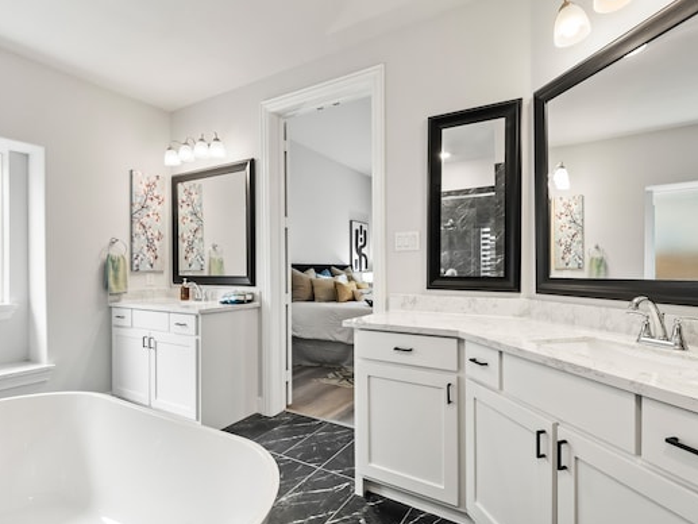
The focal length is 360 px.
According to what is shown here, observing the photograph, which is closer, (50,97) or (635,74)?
(635,74)

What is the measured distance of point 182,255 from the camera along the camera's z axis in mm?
3403

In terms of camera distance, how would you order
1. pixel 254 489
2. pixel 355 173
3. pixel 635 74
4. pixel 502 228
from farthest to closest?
1. pixel 355 173
2. pixel 502 228
3. pixel 635 74
4. pixel 254 489

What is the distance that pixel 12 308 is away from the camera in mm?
2688

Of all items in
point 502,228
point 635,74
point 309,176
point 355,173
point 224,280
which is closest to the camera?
point 635,74

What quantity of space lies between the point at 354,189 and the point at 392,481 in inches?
224

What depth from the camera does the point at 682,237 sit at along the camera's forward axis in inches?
47.8

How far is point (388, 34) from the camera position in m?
2.37

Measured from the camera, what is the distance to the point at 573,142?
1.68 meters

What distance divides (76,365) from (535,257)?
132 inches

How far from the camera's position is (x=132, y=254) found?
325 cm

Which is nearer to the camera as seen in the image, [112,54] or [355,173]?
[112,54]

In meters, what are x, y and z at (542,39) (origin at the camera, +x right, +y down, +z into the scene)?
(0.99, -1.13, 1.86)

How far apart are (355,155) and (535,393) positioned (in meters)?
5.34

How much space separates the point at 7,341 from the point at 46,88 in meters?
1.86

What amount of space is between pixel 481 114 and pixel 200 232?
2.49 metres

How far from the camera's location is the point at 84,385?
114 inches

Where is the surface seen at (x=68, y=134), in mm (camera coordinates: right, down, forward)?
(-2136, -967, 2848)

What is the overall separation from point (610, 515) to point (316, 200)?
5.36 metres

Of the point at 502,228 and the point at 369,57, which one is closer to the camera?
the point at 502,228

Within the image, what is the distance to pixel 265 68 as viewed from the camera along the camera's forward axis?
2806mm

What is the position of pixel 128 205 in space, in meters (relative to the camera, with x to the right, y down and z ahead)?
(-1.92, -0.48, 3.24)

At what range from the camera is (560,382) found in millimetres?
1067
